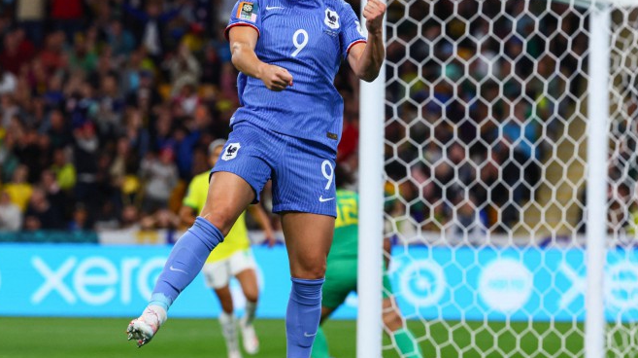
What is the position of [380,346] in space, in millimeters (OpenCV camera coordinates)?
(303, 829, 11806)

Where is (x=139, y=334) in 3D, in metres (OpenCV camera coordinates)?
(-0.58, 0.50, 7.65)

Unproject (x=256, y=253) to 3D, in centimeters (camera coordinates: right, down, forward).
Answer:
(-72, 87, 2776)

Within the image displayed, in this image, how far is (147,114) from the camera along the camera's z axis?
3322 cm

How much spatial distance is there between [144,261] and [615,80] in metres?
8.76

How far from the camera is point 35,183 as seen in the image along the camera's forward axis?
105 ft

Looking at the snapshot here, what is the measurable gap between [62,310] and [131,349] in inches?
273

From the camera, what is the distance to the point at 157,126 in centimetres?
3266

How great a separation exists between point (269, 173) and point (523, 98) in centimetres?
1825

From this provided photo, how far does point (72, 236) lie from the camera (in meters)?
28.1

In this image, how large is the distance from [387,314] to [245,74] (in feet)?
20.8

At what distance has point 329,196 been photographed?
9345 millimetres

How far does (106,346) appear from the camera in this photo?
21816 millimetres

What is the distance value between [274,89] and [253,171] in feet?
2.11

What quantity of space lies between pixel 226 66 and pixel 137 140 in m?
2.36

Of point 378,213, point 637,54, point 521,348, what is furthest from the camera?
point 521,348

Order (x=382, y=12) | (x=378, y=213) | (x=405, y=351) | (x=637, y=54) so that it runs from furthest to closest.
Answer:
1. (x=637, y=54)
2. (x=405, y=351)
3. (x=378, y=213)
4. (x=382, y=12)

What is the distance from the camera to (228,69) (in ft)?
111

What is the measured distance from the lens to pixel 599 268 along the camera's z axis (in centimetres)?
1384

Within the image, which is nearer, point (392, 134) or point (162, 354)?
point (162, 354)

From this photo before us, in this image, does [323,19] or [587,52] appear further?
[587,52]

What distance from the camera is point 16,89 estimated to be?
113 feet

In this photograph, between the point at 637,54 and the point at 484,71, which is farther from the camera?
the point at 484,71
